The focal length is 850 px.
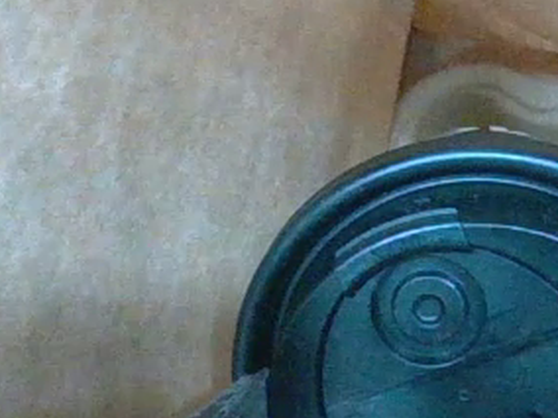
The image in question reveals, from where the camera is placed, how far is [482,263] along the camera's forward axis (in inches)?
5.15

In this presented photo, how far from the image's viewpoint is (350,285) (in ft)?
0.45

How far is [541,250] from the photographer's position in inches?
5.07

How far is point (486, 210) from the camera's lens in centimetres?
13.2

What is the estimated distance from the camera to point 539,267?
5.09 inches

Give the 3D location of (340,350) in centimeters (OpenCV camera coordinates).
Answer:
(1.0, 2.3, 14.0)

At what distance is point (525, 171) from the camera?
133mm

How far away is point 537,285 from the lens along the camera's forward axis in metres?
0.13

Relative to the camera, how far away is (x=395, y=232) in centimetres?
13.4

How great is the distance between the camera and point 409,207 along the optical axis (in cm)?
13.6
